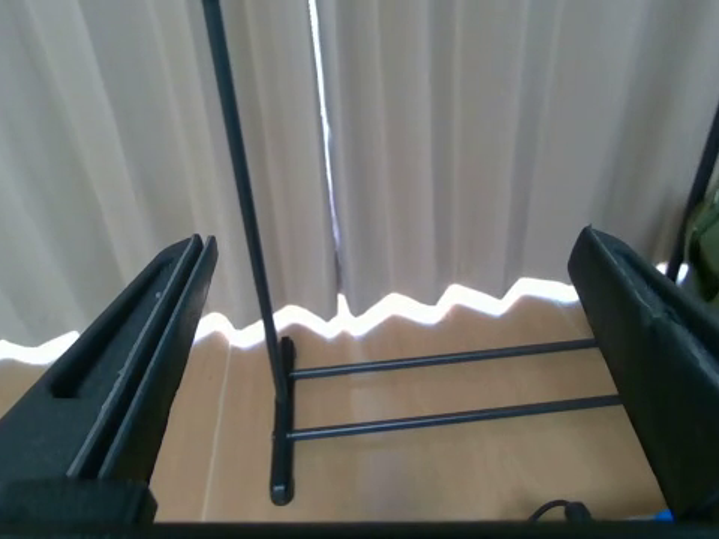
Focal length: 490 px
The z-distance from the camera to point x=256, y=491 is 34in.
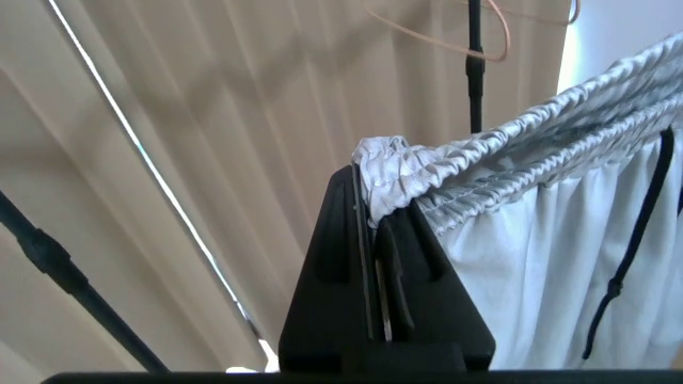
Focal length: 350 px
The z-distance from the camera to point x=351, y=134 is 35in.
